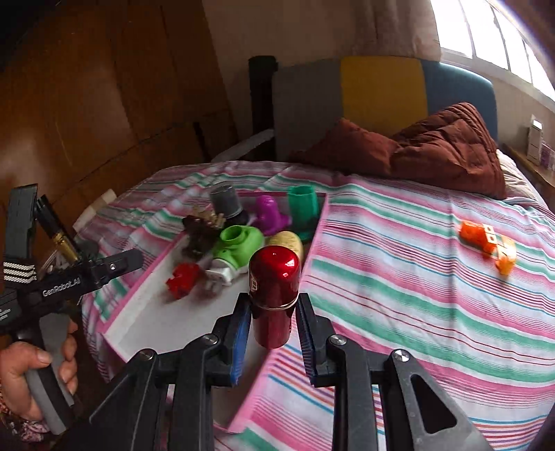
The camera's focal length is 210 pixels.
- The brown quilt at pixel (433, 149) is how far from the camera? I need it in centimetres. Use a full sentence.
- The brown quilt at pixel (433, 149) sits 29.5 cm from the camera.
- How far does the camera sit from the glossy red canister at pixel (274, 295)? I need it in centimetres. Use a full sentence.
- The glossy red canister at pixel (274, 295) lies at roughly 10.4 cm from the camera.
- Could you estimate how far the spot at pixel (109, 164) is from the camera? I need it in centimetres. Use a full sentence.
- The spot at pixel (109, 164) has a depth from the camera of 73.6 cm.
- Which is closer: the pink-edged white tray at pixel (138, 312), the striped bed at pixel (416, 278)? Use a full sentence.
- Comparing the pink-edged white tray at pixel (138, 312) and the striped bed at pixel (416, 278), the smaller distance from the camera belongs to the striped bed.
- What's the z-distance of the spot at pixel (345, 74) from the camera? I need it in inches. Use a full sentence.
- The z-distance from the camera to the spot at pixel (345, 74) is 26.8 in.
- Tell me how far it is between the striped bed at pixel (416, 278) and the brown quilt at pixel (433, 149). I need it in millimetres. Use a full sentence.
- The distance separating the striped bed at pixel (416, 278) and the brown quilt at pixel (433, 149) is roughly 289 mm.
